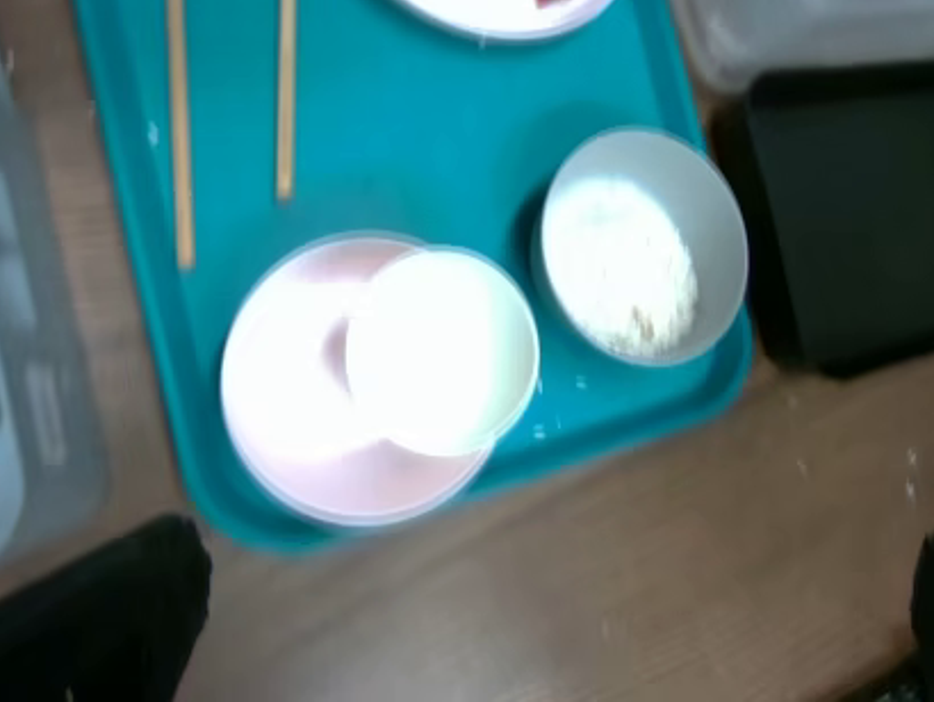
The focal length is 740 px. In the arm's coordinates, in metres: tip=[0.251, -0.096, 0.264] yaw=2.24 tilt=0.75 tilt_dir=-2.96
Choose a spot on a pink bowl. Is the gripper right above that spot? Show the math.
Pink bowl: at (336, 472)
Where the gripper would land: (331, 472)
Offset right in the picture ≈ 0.001 m
Offset up in the picture ≈ 0.000 m
Picture right, in the arm's axes = (cos(yaw), sin(yaw)) = (cos(2.24), sin(2.24)) = (-0.620, 0.784)
Picture up, in the arm's axes = (-sin(yaw), cos(yaw)) = (-0.784, -0.620)
Move = offset right × picture right + offset up × picture up = 0.001 × (-0.620, 0.784) + 0.000 × (-0.784, -0.620) = (-0.001, 0.001) m
New position = tip + move = (0.251, -0.096) + (-0.001, 0.001) = (0.250, -0.095) m
Distance to move = √((-0.001)² + 0.001²) = 0.001 m
Lined up (within 0.02 m)? 0.001 < 0.02, so yes
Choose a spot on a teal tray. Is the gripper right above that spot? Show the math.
Teal tray: at (447, 119)
Where the gripper would land: (331, 472)
Offset right in the picture ≈ 0.050 m
Offset up in the picture ≈ 0.179 m
Picture right, in the arm's axes = (cos(yaw), sin(yaw)) = (cos(2.24), sin(2.24)) = (-0.620, 0.784)
Picture up, in the arm's axes = (-sin(yaw), cos(yaw)) = (-0.784, -0.620)
Move = offset right × picture right + offset up × picture up = 0.050 × (-0.620, 0.784) + 0.179 × (-0.784, -0.620) = (-0.171, -0.072) m
New position = tip + move = (0.251, -0.096) + (-0.171, -0.072) = (0.080, -0.168) m
Distance to move = √((-0.171)² + (-0.072)²) = 0.186 m
Lined up (within 0.02 m)? 0.186 ≥ 0.02, so no
